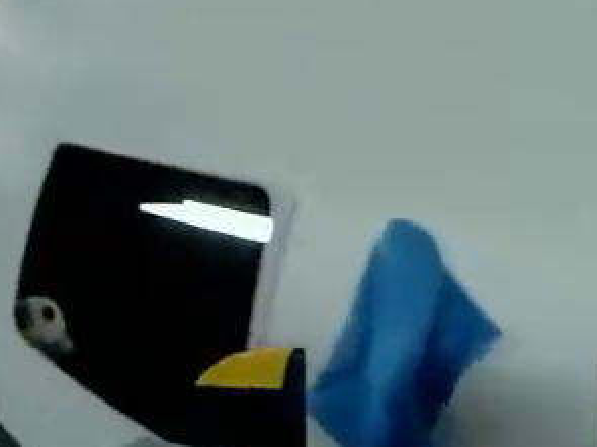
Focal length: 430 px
Which is farther out, the table seen at [575, 31] or the blue cloth seen at [397, 352]? Answer in a sentence.
Answer:
The table lies farther out.
whats closer to the camera the point at [284, 35] or the point at [322, 259]
Tell me briefly.
Answer:
the point at [322, 259]
What distance is the point at [328, 437] from the camera at, in centimeters? Tell me briefly.
Answer:
Around 19.6 cm.
Give me the depth of the point at [379, 114]. Answer in centimeters. Tell me briefly.
Answer:
About 22.6 cm from the camera.
What is the direct line distance between the blue cloth seen at [397, 352] and the table seen at [575, 31], in centimeters? Tell me briefly.
Answer:
Just about 21.0 cm.
What is the depth value of the point at [284, 231], in centimeters? Answer in a sentence.
Answer:
I'd estimate 22.7 cm.
the depth at the point at [430, 140], in centimeters? Tell me briefly.
Answer:
Around 21.2 cm.
